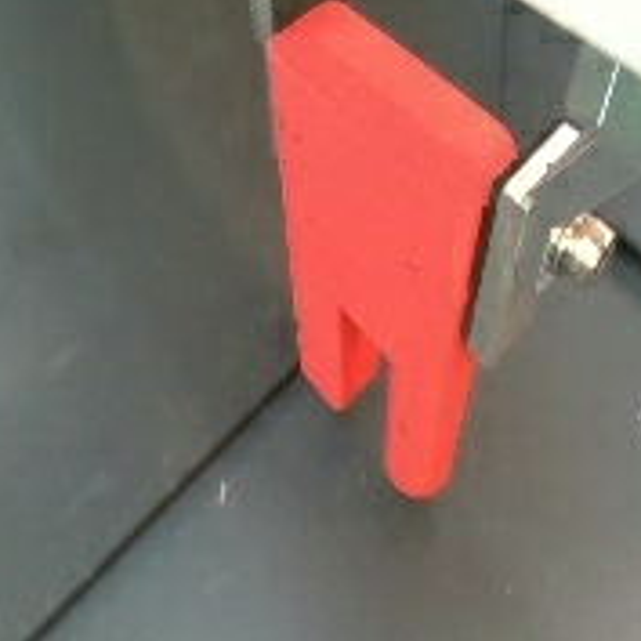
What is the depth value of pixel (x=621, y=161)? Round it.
About 9 centimeters.
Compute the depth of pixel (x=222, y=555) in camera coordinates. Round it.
20 centimeters from the camera.
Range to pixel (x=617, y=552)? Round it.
Depth: 19 centimeters.
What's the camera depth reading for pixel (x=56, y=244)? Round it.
About 19 centimeters.
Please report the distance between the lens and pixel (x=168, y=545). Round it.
The camera is 21 centimeters from pixel (x=168, y=545).
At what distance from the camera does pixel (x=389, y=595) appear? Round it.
Estimated at 19 centimeters.
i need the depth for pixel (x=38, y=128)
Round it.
Roughly 18 centimeters.
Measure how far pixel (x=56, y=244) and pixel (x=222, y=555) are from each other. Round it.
Around 10 centimeters, point to point.
